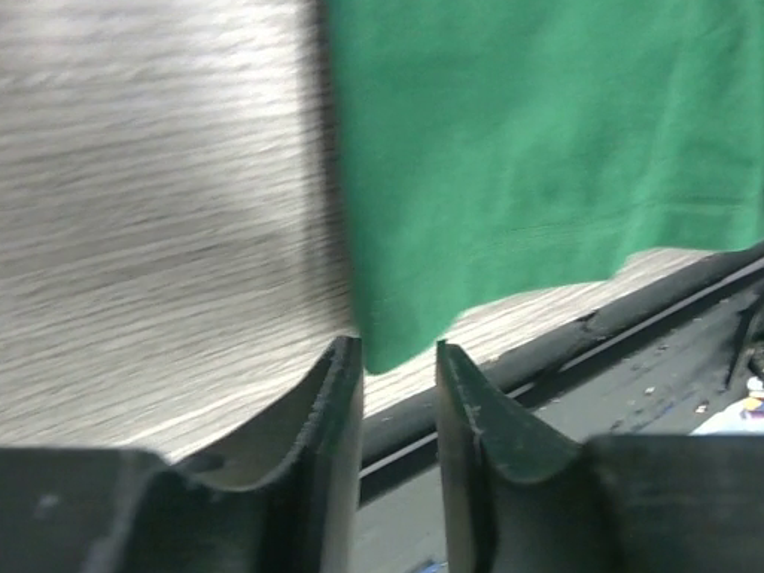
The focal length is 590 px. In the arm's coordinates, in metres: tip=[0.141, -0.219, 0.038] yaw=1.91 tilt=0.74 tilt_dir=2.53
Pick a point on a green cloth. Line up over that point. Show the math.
Green cloth: at (563, 90)
Going straight down, the gripper lands at: (351, 314)
Error right in the picture ~ 0.079 m
Error up in the picture ~ 0.054 m
Picture right, in the arm's axes = (cos(yaw), sin(yaw)) = (cos(1.91), sin(1.91)) = (-0.333, 0.943)
Picture up, in the arm's axes = (-sin(yaw), cos(yaw)) = (-0.943, -0.333)
Move = error right * picture right + error up * picture up = 0.079 * (-0.333, 0.943) + 0.054 * (-0.943, -0.333) = (-0.077, 0.057) m
Target = tip + move = (0.141, -0.219) + (-0.077, 0.057) = (0.064, -0.162) m
Length of the move = sqrt((-0.077)**2 + 0.057**2) = 0.096 m
Lined up already (within 0.02 m)? 0.096 >= 0.02, so no
